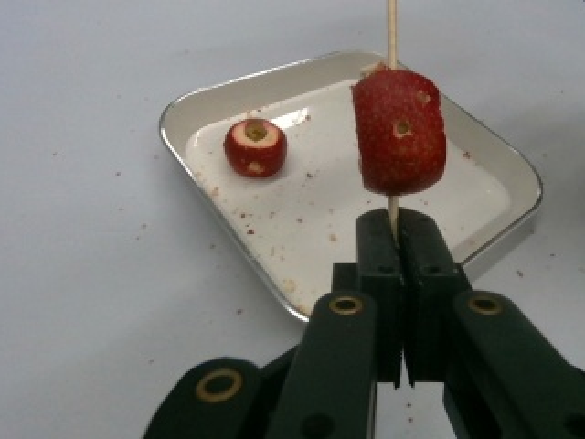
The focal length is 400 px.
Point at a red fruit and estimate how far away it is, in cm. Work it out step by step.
Position in the image: (255, 139)
Edges: (223, 148), (286, 148)
Size in the image = 286 - 223 = 63 px
Actual size ~ 2.8 cm
Distance from the camera = focal length * actual size / size in the image = 400 * 2.8 / 63 = 17.8 cm
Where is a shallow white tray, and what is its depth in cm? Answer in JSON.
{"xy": [287, 214], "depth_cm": 18.1}
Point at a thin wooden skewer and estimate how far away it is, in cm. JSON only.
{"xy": [395, 214], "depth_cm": 9.5}
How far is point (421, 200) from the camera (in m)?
0.201
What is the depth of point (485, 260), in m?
0.186
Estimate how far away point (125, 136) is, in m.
0.199
